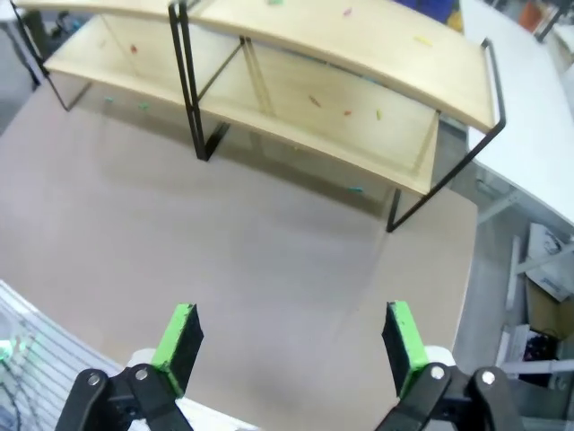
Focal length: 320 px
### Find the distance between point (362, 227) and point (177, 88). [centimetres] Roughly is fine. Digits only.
43

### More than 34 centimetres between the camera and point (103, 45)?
Yep

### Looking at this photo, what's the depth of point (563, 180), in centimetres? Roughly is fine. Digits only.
76

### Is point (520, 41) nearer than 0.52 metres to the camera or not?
Nope

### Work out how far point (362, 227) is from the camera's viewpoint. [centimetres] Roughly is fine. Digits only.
62

